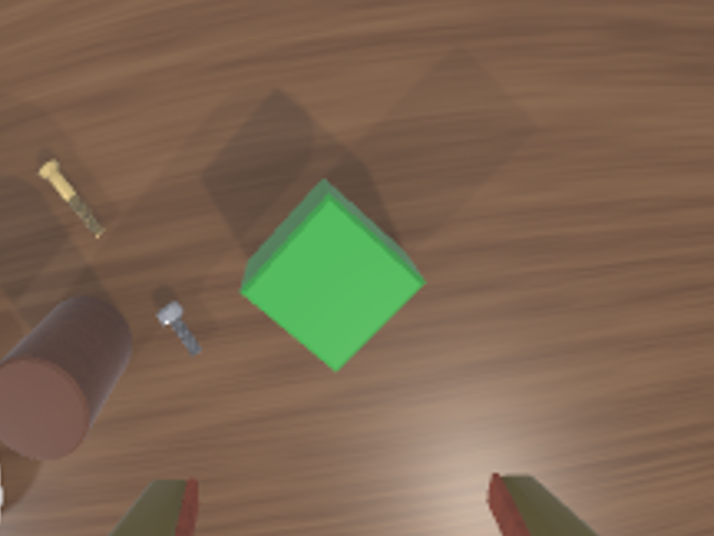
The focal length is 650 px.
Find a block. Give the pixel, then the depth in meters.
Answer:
(328, 276), 0.199 meters

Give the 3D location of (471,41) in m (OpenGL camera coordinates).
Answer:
(0.042, 0.083, -0.224)

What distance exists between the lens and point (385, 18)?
0.220 m

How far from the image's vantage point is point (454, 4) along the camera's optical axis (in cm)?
22.0

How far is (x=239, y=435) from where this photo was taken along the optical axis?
0.256 meters

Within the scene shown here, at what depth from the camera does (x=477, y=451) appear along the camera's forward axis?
268 millimetres

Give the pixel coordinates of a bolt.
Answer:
(176, 325)

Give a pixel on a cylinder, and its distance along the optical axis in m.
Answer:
(57,378), 0.177 m

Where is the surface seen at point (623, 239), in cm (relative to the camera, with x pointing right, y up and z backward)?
(10.8, 1.4, -24.9)

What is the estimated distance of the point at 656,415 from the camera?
0.892 feet

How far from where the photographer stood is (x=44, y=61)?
210mm

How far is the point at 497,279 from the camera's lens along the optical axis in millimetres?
248

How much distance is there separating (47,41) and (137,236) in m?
0.082

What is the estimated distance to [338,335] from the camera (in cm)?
20.4
